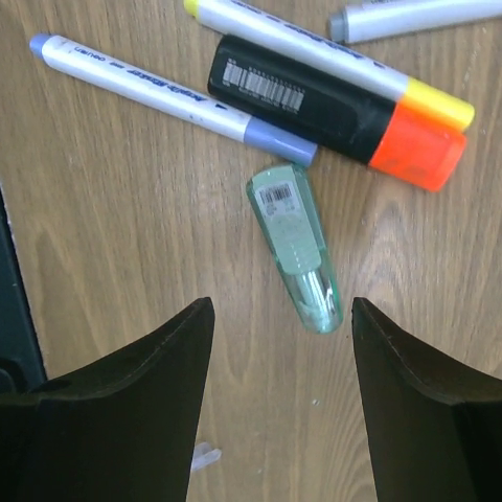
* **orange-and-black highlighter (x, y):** (337, 116)
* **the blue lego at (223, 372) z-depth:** not in this picture
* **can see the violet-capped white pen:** yes
